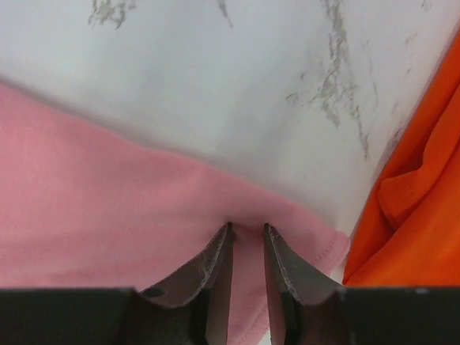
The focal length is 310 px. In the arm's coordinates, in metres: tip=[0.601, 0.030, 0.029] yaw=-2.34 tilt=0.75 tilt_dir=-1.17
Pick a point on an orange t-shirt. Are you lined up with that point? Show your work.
Orange t-shirt: at (443, 158)
Where the gripper would land if lowered straight down: (243, 230)
Offset right in the image ~ 0.097 m
Offset up in the image ~ 0.034 m
Image right, in the arm's axes = (cos(yaw), sin(yaw)) = (cos(-2.34), sin(-2.34)) = (-0.696, -0.718)
Image up, in the arm's axes = (-sin(yaw), cos(yaw)) = (0.718, -0.696)
Move = offset right * image right + offset up * image up = 0.097 * (-0.696, -0.718) + 0.034 * (0.718, -0.696) = (-0.043, -0.093) m
Target = tip + move = (0.601, 0.030) + (-0.043, -0.093) = (0.558, -0.063) m
Length of the move = sqrt((-0.043)**2 + (-0.093)**2) = 0.102 m
Lined up (within 0.02 m)? 0.102 >= 0.02, so no
